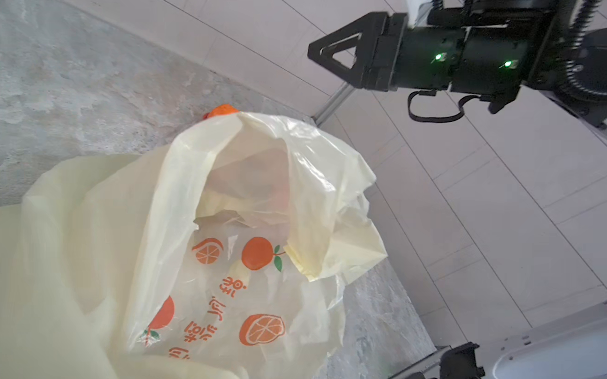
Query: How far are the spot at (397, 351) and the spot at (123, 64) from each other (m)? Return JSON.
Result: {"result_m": 0.709}
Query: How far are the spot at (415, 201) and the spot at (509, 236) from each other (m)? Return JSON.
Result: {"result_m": 0.201}
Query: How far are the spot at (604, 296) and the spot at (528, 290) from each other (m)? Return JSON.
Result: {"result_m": 0.101}
